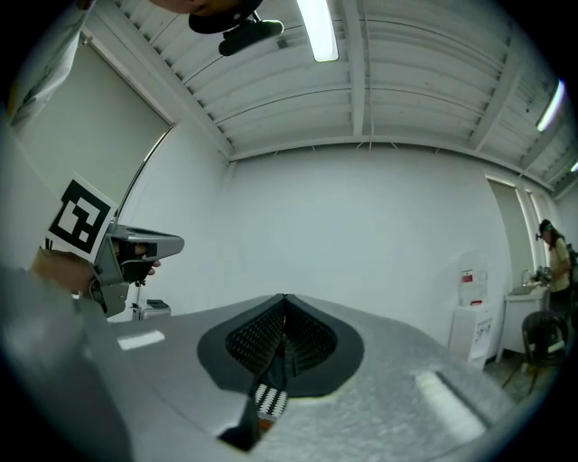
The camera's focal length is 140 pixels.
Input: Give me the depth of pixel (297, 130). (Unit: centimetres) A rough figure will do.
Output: 158
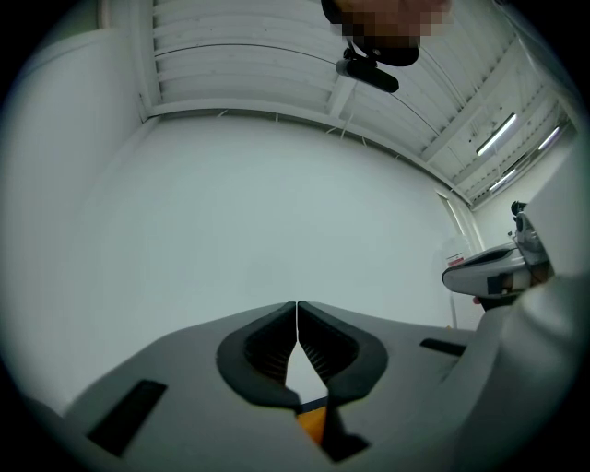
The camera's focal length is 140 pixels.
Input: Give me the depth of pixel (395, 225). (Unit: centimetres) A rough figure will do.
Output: 94
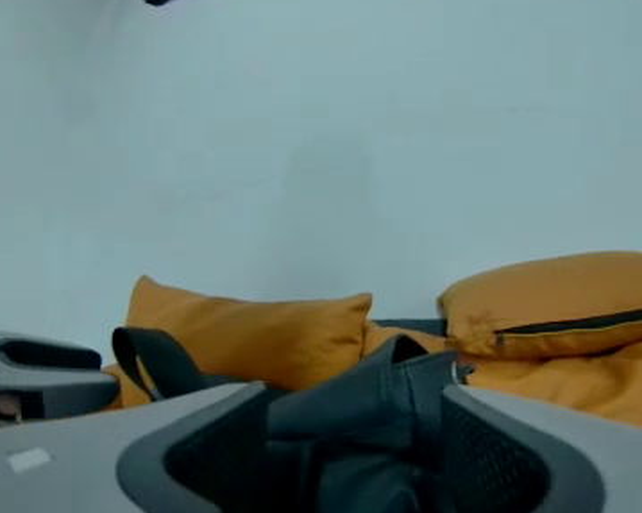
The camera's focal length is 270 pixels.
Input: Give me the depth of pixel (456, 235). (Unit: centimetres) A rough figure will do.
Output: 43
